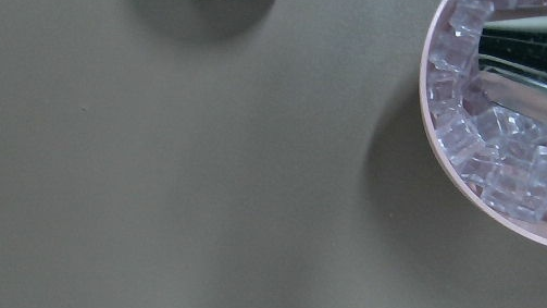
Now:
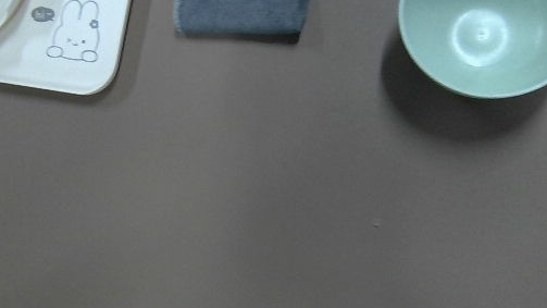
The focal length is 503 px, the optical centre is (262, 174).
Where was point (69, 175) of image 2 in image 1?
out of view
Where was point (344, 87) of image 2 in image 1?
out of view
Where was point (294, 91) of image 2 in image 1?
out of view
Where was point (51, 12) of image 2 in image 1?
out of view
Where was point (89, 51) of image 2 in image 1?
out of view
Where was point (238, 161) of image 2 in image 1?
out of view
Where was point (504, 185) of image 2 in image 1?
[211, 92]
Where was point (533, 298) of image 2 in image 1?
[211, 204]
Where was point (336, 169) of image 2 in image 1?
[60, 47]
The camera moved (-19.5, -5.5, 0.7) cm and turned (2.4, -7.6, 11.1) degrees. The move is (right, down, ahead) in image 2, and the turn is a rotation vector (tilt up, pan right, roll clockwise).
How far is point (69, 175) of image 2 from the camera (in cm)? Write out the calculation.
In image 1: out of view, so can't triangulate
Estimated depth ≈ 50.5 cm
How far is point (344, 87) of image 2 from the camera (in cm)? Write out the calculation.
In image 1: out of view, so can't triangulate
Estimated depth ≈ 44.8 cm
